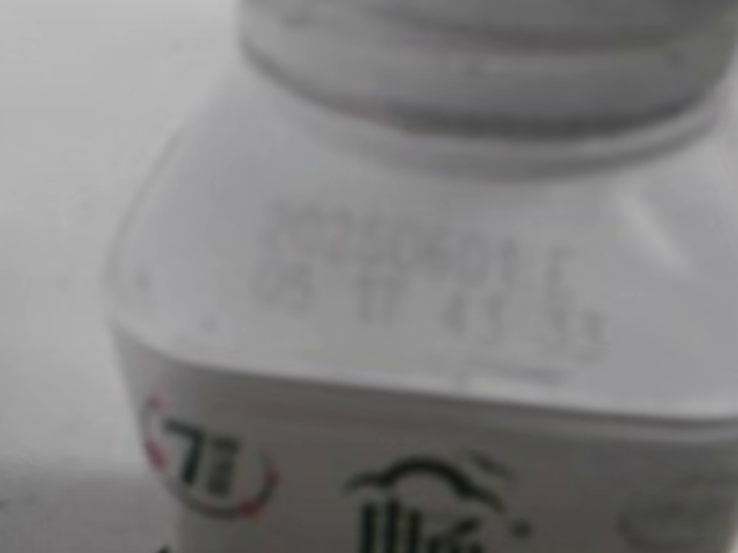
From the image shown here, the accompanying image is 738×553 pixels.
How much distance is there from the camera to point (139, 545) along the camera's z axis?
0.138 meters

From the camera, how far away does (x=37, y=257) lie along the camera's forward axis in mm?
202

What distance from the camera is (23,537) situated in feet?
0.450

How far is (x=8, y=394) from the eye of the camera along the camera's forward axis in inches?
6.53

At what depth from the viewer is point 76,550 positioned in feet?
0.442

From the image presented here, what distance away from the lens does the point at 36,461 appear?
151 millimetres

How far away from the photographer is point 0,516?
140mm

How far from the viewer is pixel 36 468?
0.492ft

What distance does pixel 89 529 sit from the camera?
0.139m
